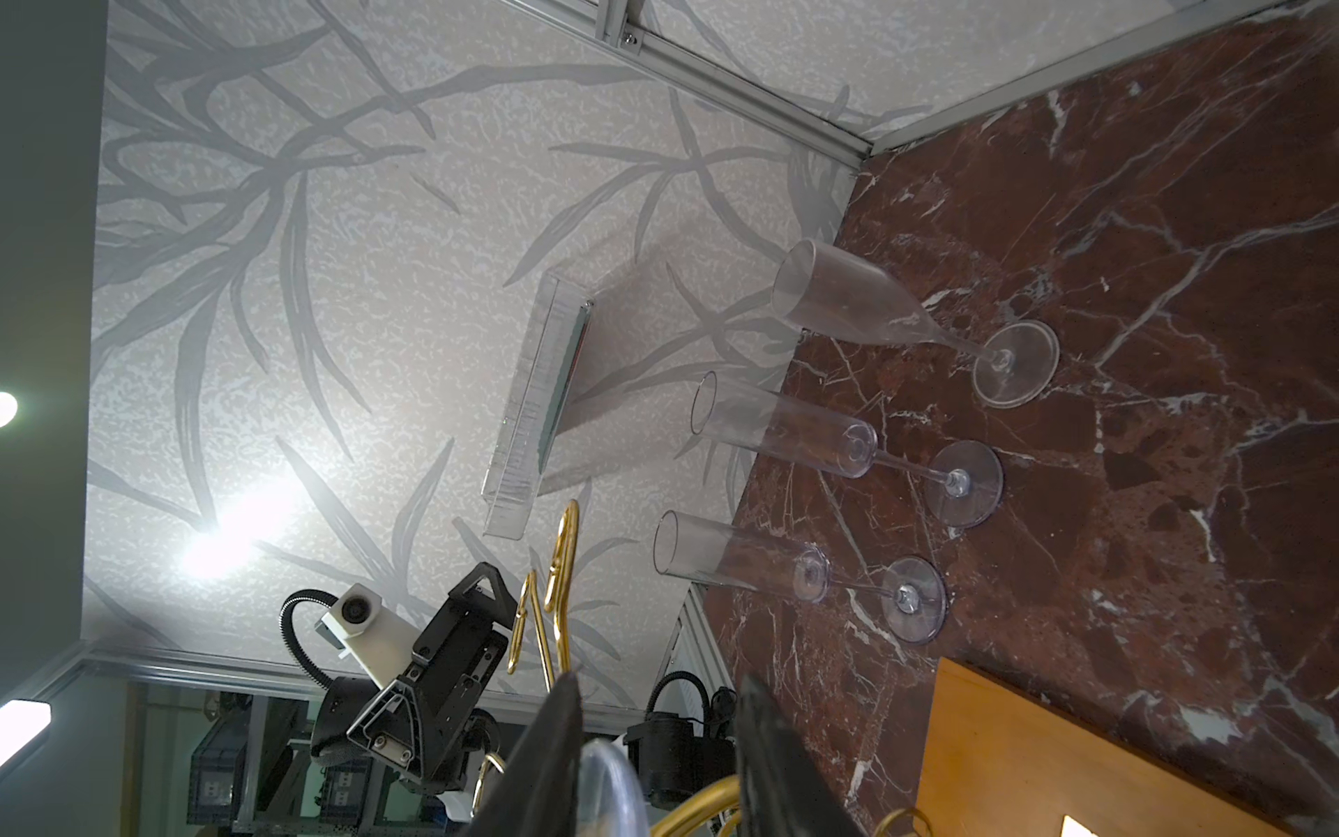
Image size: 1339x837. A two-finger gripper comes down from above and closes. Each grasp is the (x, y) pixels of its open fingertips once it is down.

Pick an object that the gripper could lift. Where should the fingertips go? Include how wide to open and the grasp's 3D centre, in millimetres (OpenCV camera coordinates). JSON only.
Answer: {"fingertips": [[805, 343], [853, 236]], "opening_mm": 75, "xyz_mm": [128, -88, 342]}

